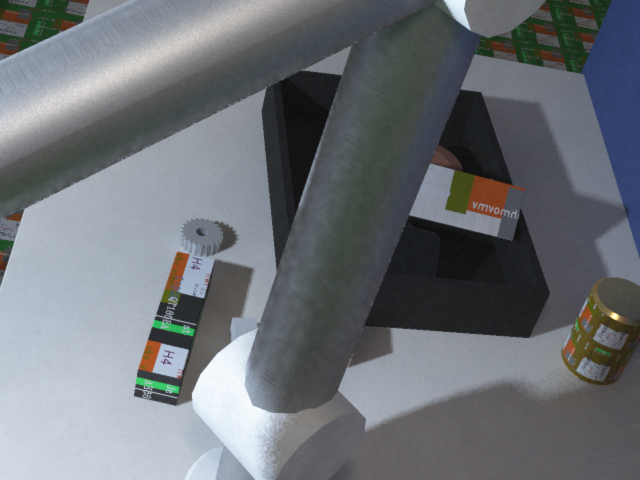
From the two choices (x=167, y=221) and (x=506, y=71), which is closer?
(x=167, y=221)

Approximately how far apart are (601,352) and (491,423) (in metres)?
0.154

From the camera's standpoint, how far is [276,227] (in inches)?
54.50

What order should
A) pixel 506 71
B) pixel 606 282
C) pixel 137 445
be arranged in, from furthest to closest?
pixel 506 71, pixel 606 282, pixel 137 445

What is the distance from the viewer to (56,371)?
3.859 feet

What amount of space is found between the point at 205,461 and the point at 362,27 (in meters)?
0.545

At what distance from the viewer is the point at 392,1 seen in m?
0.676

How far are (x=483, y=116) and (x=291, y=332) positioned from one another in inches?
29.69

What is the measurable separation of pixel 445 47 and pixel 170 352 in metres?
0.552

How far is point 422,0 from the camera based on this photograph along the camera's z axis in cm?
69.2

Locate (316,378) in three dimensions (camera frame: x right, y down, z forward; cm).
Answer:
(-0.3, 11.0, 91.2)

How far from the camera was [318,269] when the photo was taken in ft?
2.776

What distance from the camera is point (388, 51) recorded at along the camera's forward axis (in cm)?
73.9

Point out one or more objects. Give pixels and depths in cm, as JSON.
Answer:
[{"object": "can", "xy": [604, 332], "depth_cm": 126.9}, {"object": "box", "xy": [174, 329], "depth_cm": 119.5}]

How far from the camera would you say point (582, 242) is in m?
1.519

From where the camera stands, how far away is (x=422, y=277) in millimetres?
1287

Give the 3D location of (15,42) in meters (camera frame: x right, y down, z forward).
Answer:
(-0.835, -0.541, 3.138)

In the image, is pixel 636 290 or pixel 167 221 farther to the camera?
pixel 167 221
